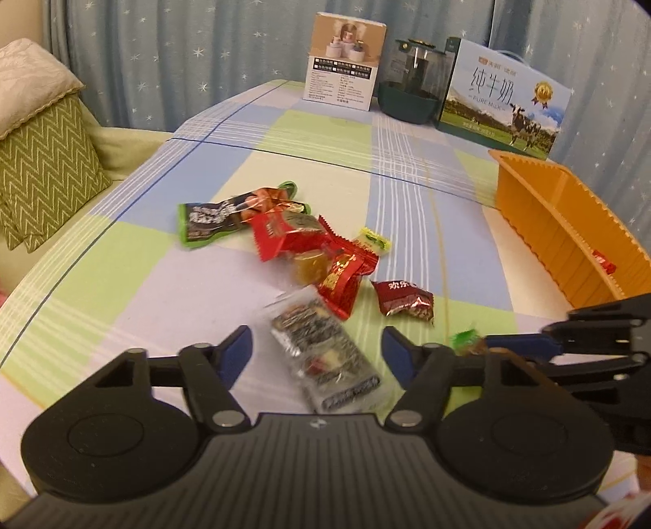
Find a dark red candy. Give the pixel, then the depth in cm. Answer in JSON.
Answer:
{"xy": [403, 301], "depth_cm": 19.9}

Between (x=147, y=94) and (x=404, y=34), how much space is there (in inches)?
32.89

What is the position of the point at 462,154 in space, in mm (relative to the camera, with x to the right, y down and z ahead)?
(251, -180, 464)

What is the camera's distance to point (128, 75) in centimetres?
74.3

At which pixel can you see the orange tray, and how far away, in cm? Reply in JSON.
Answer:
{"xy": [541, 220], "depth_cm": 25.7}

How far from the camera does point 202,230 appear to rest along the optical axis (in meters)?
0.226

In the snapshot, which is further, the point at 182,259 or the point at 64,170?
the point at 64,170

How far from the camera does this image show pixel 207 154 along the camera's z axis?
341mm

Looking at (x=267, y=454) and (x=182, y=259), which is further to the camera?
(x=182, y=259)

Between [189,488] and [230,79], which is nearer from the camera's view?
[189,488]

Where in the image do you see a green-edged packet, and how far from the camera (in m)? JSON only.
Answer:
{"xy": [208, 224], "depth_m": 0.229}

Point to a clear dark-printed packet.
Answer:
[326,358]

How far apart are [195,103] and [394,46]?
634mm

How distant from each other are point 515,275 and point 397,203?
0.483ft

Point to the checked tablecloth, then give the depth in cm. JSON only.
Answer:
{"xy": [195, 293], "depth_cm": 19.9}

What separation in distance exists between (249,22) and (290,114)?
1.488 feet

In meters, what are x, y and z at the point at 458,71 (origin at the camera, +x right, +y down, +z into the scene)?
(0.264, -0.352, 0.448)

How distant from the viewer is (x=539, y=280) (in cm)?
25.8

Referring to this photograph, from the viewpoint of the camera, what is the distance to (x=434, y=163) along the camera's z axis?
402 millimetres

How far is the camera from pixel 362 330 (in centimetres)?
19.7

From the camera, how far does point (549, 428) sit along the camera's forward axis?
4.5 cm

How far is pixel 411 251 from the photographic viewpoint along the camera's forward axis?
262 mm
